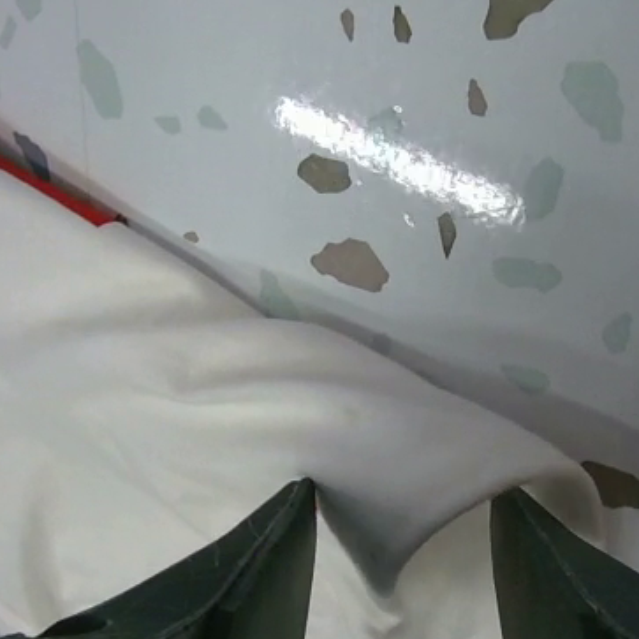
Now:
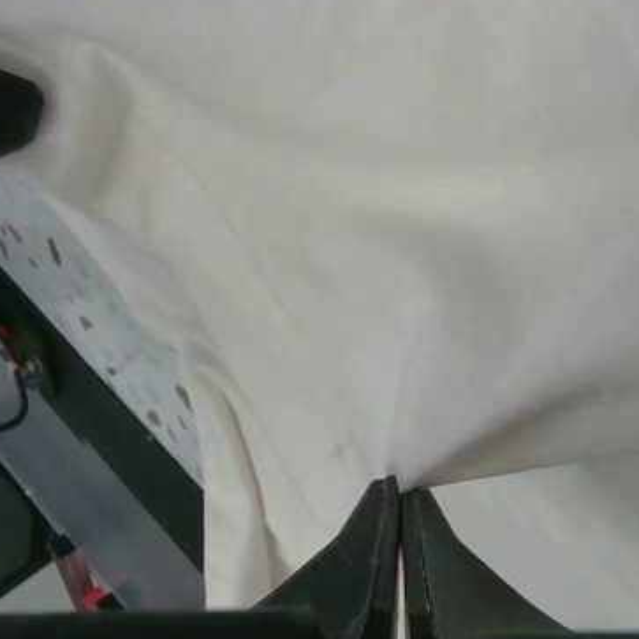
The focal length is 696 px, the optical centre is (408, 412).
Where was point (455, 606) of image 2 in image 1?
on the gripper
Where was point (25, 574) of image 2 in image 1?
out of view
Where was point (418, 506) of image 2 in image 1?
on the gripper
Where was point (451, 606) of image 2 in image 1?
on the gripper
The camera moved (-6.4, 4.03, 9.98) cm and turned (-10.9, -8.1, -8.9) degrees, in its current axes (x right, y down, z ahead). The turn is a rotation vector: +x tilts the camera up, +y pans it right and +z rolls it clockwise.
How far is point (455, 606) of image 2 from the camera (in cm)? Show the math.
Match in image 1: it moves with the camera, so can't triangulate
Depth by eye ≈ 8.3 cm
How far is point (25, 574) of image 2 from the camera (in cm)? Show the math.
Match in image 1: out of view, so can't triangulate
Depth by eye ≈ 134.5 cm
